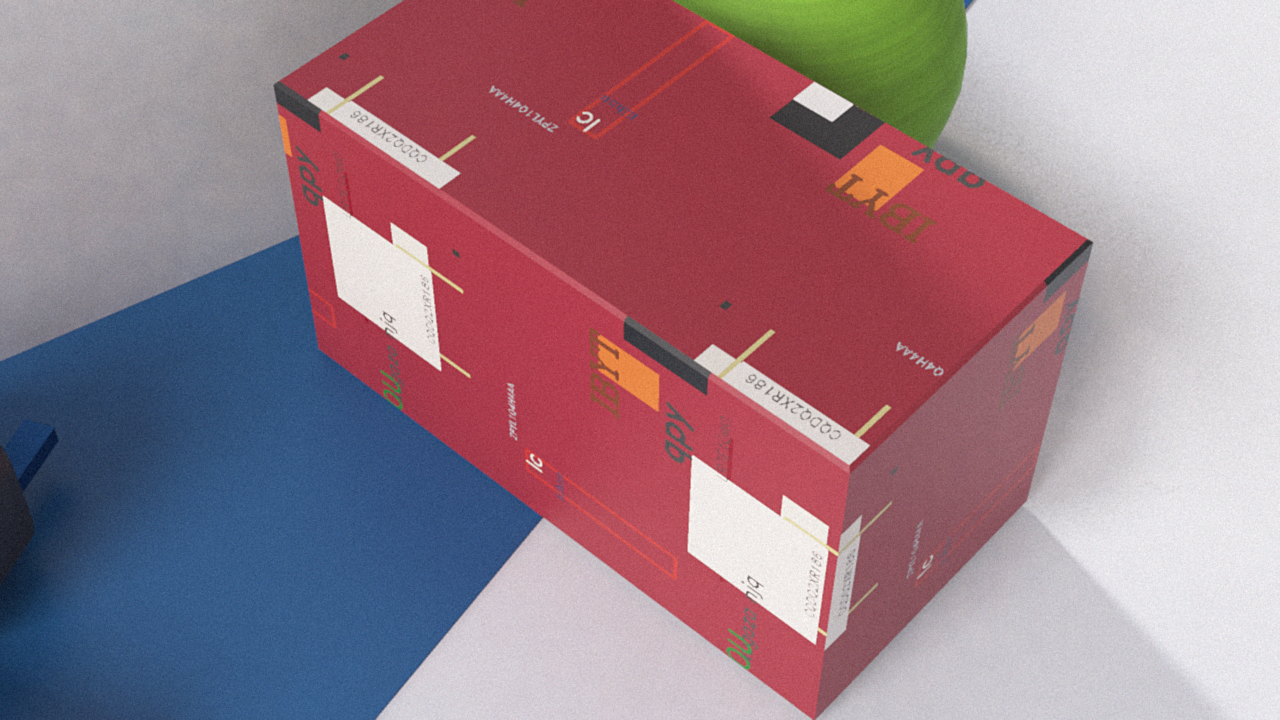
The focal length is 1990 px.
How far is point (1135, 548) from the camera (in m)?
0.38
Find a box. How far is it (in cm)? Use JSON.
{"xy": [684, 309], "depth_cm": 31.6}
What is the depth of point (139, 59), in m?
0.37
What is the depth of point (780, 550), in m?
0.32
